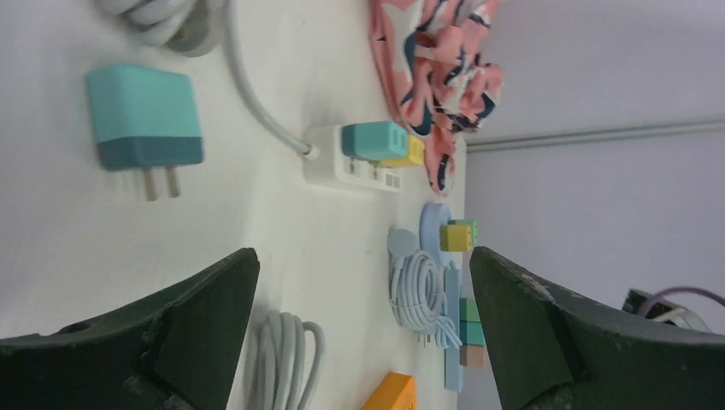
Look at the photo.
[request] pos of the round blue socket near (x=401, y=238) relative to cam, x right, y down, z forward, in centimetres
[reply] 4.2, 4.1, 46.9
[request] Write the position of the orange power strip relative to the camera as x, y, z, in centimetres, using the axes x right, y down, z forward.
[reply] 2.6, 21.4, 42.2
